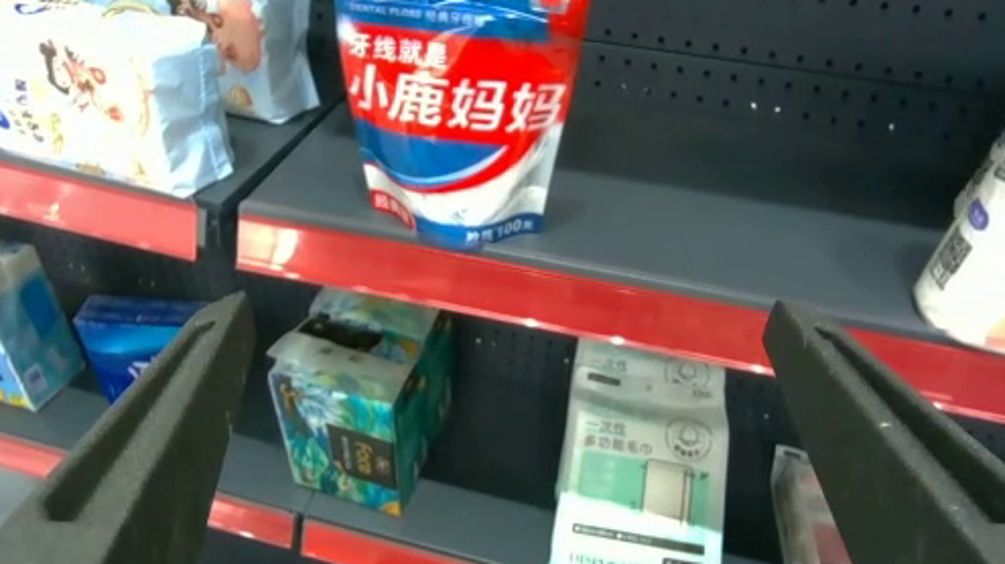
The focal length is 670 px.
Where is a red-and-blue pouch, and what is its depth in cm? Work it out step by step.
Pixel: (465, 98)
Edges: (352, 110), (567, 110)
Size in the image = 567 - 352 = 215 px
Real size ~ 13.2 cm
Distance from the camera = focal length * real size / size in the image = 670 * 13.2 / 215 = 41.1 cm
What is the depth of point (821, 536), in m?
0.701
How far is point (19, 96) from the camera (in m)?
0.448
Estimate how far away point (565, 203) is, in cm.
49.3
